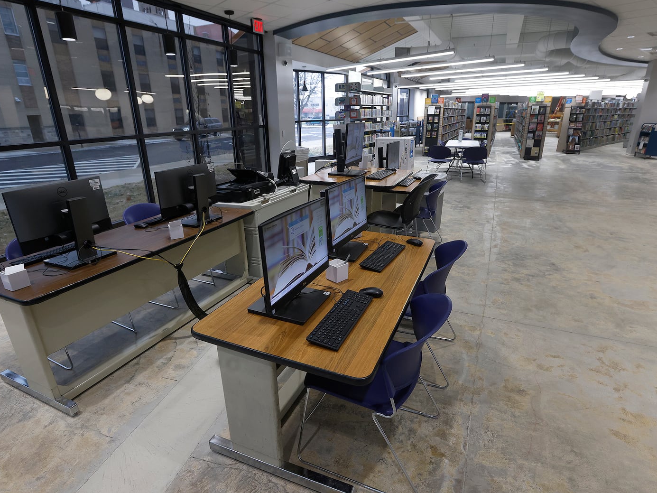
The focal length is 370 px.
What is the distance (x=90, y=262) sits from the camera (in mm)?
2524

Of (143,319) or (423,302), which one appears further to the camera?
(143,319)

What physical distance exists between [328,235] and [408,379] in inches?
37.0

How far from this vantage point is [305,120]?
38.8 feet

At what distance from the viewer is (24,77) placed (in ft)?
15.6

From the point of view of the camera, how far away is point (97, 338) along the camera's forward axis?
304cm

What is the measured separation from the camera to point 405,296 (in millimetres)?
2013

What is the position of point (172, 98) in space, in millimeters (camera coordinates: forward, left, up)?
(6715, 2886, 2722)

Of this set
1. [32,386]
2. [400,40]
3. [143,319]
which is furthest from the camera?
[400,40]

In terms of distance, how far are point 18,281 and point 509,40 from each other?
44.8ft

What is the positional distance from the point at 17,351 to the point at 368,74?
14.4 metres

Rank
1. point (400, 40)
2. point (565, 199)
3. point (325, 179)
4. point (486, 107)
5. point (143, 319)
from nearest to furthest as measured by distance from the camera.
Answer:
point (143, 319) → point (325, 179) → point (565, 199) → point (400, 40) → point (486, 107)

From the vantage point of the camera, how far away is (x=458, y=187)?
8696 millimetres

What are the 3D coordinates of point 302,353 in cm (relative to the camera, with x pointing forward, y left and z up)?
(155, 11, -46)

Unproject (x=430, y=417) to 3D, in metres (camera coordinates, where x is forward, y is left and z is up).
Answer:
(2.24, -0.62, -1.05)

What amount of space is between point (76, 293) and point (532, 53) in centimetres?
1511

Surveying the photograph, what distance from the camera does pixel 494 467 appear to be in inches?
75.7

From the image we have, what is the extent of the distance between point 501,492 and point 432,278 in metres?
1.18

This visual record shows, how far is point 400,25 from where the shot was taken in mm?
9009

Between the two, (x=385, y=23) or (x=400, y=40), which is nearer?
(x=385, y=23)

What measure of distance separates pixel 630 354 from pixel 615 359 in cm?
18

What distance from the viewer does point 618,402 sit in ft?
7.74

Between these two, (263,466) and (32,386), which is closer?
(263,466)
